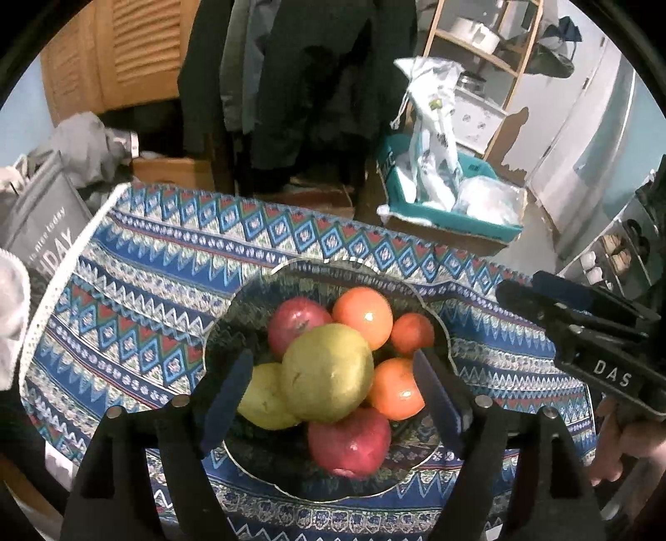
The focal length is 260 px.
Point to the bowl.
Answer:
[233,316]

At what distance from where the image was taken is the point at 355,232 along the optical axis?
346mm

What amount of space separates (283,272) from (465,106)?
66.4cm

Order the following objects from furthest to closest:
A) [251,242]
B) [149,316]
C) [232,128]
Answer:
[232,128] > [251,242] > [149,316]

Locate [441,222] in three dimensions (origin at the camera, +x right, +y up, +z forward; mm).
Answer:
(224, 118, 476)

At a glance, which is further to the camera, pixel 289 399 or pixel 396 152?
pixel 396 152

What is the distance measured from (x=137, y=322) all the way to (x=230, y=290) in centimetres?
13.1

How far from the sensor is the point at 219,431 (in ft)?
0.23

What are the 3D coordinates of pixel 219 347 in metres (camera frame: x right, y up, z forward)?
(-0.123, -0.073, 0.256)

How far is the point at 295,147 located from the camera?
472mm

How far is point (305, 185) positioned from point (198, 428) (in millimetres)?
772

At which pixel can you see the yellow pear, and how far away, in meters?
(327, 373), 0.158 meters

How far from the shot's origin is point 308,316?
232mm

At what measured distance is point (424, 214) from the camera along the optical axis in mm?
461

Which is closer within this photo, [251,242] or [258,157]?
[251,242]

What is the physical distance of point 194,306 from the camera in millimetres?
275

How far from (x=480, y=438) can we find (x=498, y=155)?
1.92 m

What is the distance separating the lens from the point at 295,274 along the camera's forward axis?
0.31m

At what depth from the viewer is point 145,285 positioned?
10.57 inches
